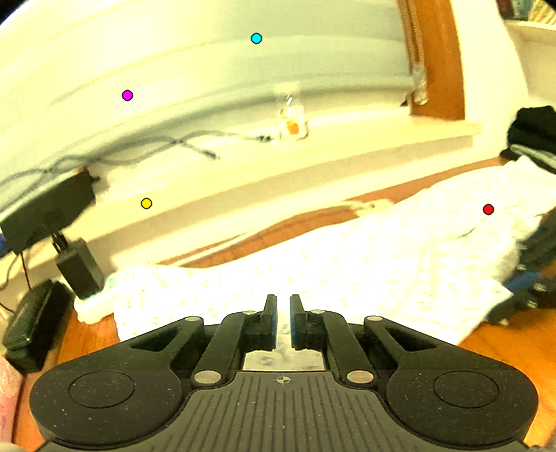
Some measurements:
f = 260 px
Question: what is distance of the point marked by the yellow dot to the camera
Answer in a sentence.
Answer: Relative to the camera, the point marked by the yellow dot sits at a depth of 281 millimeters.

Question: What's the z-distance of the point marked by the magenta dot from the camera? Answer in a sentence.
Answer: The distance from the camera to the point marked by the magenta dot is 294 millimeters.

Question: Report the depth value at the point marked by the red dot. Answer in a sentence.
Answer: Measured from the camera, the point marked by the red dot is 314 millimeters away.

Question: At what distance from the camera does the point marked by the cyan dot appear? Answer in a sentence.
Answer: The z-distance from the camera to the point marked by the cyan dot is 322 millimeters.

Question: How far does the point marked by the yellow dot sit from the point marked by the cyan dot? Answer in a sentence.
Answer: The vector from the point marked by the cyan dot to the point marked by the yellow dot has a length of 299 millimeters.

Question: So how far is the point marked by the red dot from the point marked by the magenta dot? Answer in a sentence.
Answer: The distance of the point marked by the red dot from the point marked by the magenta dot is about 572 millimeters.

